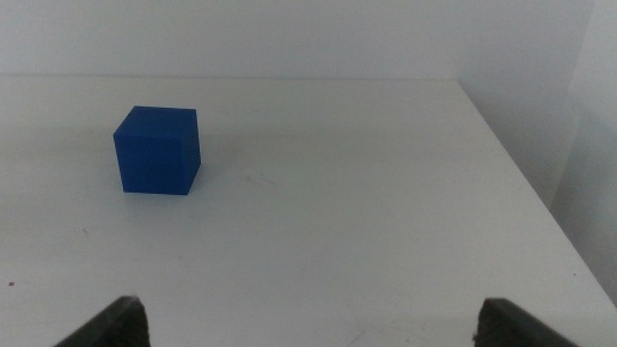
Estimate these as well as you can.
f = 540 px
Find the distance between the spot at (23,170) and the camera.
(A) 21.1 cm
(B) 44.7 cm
B
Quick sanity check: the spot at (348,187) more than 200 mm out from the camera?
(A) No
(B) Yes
B
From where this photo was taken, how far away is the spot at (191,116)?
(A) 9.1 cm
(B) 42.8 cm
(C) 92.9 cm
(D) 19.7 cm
B
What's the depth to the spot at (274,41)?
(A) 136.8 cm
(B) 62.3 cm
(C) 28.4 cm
B
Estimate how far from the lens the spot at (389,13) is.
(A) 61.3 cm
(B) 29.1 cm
A
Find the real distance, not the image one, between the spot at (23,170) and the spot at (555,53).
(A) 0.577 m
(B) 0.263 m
A
